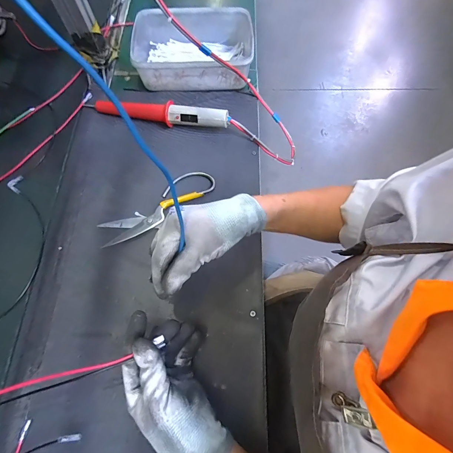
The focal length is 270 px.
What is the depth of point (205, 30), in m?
0.497
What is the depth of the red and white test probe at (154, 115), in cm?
49.1
